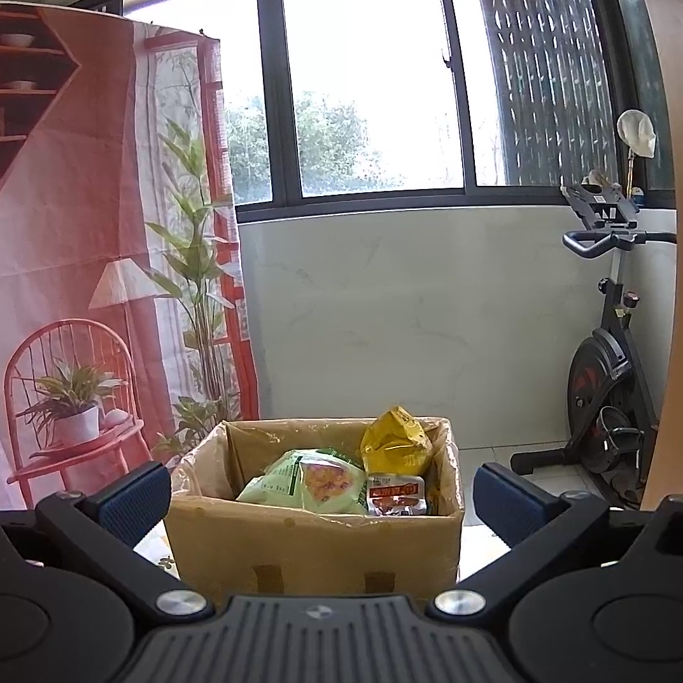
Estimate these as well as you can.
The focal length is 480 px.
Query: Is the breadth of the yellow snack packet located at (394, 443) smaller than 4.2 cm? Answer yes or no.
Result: No.
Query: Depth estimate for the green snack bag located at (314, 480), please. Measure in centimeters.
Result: 50.5
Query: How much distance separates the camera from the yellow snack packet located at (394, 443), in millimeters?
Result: 515
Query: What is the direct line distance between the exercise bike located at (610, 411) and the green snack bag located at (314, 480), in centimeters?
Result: 95.7
